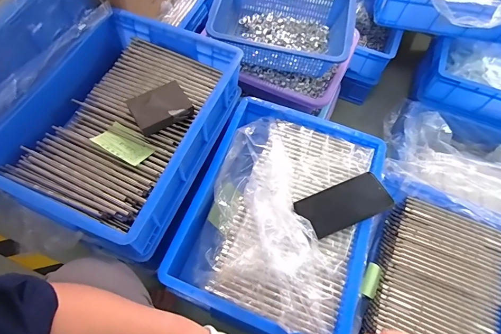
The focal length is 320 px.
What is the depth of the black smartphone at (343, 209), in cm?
55.5
